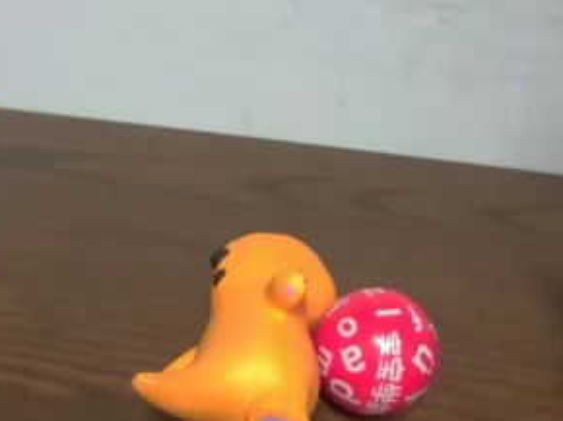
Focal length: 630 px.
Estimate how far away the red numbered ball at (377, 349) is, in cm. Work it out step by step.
True span ≈ 6.0 cm
Opposite edges: (367, 289), (388, 413)
Span in the image = √((388 - 367)² + (413 - 289)²) = 126 px
Distance from the camera = focal length · true span / span in the image = 630 · 6.0 / 126 = 30.0 cm
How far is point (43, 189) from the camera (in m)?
0.48
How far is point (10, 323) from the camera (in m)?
0.35
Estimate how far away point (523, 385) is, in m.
0.36
